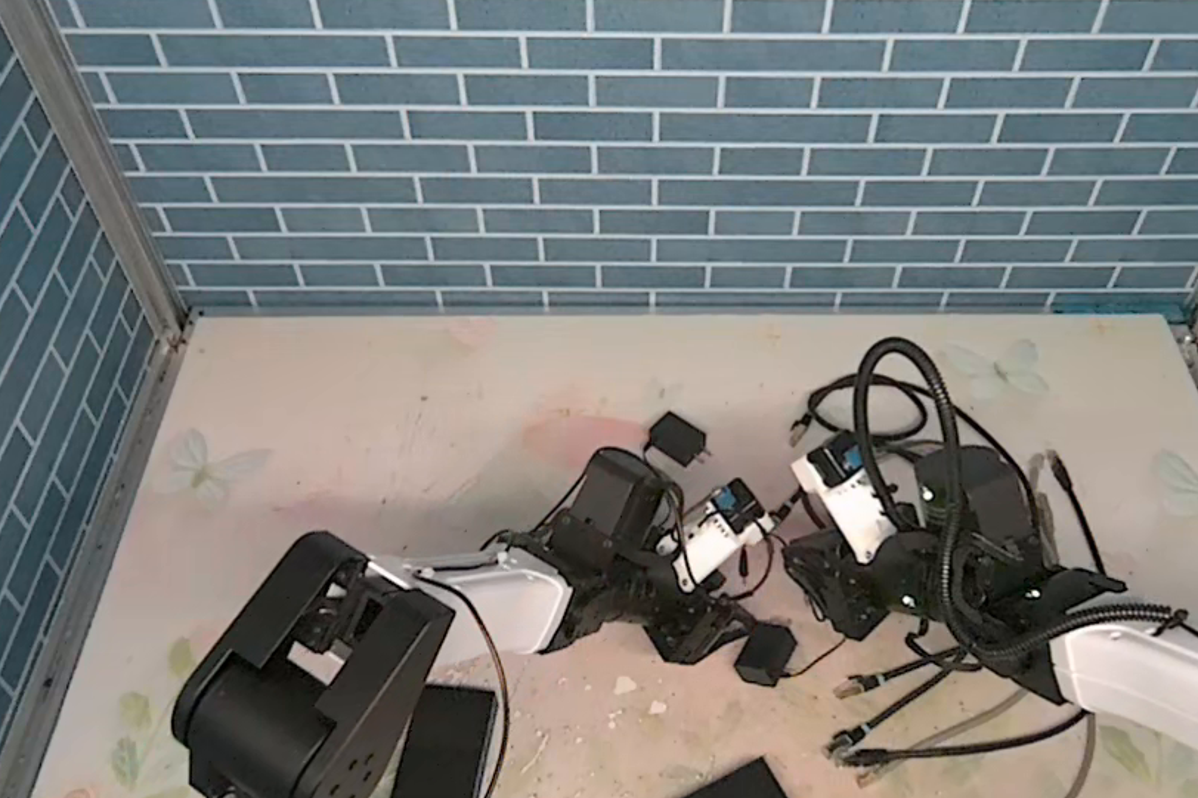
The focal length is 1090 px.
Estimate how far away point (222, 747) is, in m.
0.524
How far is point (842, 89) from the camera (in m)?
1.056
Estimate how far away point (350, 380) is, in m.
1.190
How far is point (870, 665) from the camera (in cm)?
96.4
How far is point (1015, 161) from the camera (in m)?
1.125
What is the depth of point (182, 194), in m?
1.152
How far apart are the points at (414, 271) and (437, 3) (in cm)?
33.4
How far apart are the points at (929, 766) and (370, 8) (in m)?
0.828
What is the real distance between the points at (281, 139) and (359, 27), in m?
0.163
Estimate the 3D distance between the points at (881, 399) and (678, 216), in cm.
29.3
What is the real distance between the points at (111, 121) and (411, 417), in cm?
41.3
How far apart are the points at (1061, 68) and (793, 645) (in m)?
0.602
